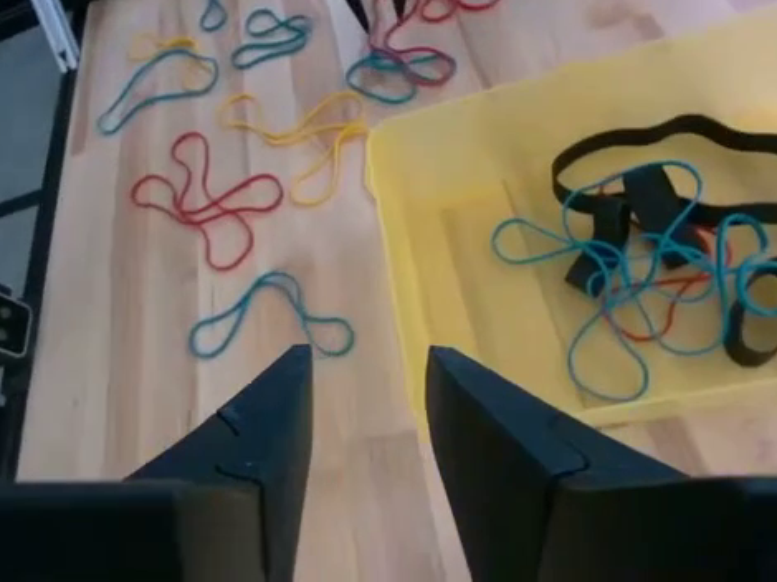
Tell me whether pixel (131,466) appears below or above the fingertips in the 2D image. Below.
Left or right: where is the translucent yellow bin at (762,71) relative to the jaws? Right.
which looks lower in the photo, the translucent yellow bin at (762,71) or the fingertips The fingertips.
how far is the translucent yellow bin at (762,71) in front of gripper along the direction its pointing 22.7 centimeters.
